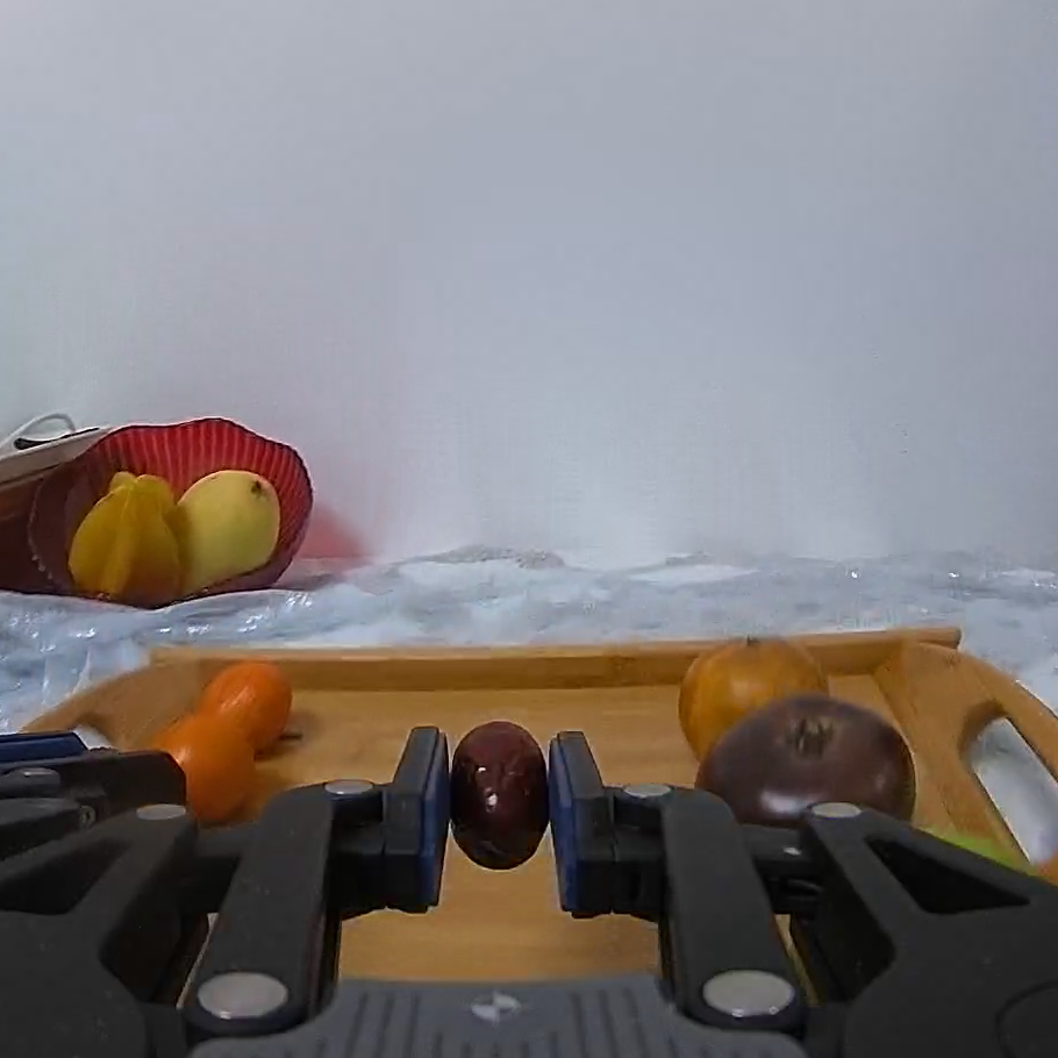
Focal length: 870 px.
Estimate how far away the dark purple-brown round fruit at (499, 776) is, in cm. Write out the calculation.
Physical span ≈ 2.4 cm
Edges: (499, 721), (499, 869)
Apparent span = 869 - 721 = 148 px
Distance = focal length × physical span / apparent span = 870 × 2.4 / 148 = 14.1 cm
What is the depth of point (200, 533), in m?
0.55
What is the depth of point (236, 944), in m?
0.06
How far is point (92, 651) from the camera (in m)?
0.46
